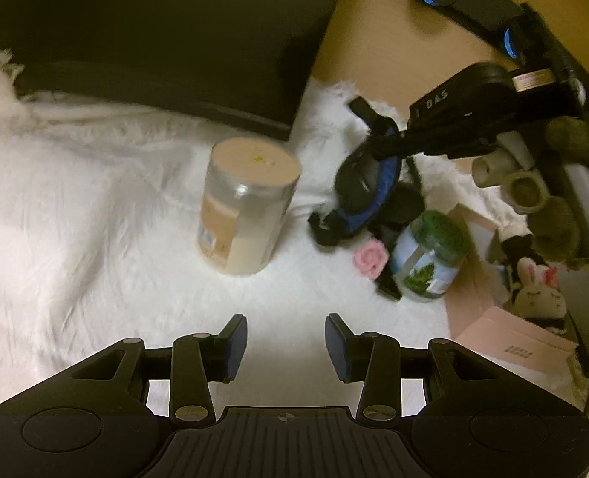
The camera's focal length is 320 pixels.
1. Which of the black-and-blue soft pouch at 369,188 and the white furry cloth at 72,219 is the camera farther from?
The black-and-blue soft pouch
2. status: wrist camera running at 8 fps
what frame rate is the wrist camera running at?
The wrist camera is running at 8 fps.
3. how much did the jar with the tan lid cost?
can't tell from the photo
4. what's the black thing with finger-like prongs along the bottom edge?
That's the robot's gripper.
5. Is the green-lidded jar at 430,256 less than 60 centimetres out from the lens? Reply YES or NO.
YES
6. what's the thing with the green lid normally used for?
It's a container, normally used for storing small items or food.
